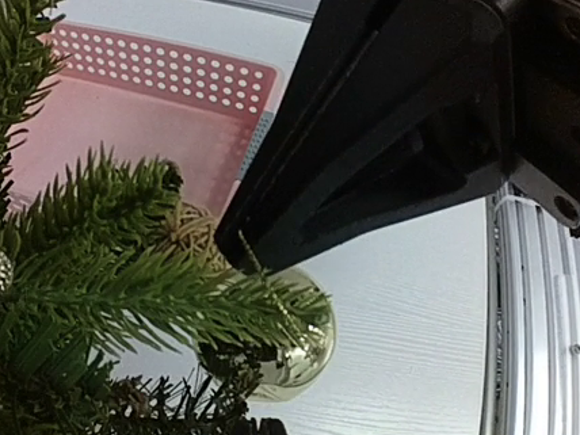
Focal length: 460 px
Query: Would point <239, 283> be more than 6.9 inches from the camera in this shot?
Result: Nope
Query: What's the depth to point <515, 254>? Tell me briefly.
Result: Point <515, 254> is at a depth of 453 millimetres.
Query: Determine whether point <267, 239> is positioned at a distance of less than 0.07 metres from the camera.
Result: Nope
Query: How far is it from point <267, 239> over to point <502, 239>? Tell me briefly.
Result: A string stretched from point <267, 239> to point <502, 239> would measure 429 millimetres.
